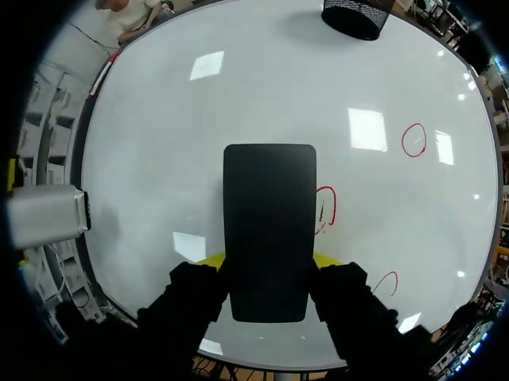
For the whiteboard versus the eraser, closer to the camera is the eraser.
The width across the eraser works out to 48 millimeters.
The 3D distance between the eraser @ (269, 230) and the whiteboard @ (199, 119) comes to 122 millimeters.
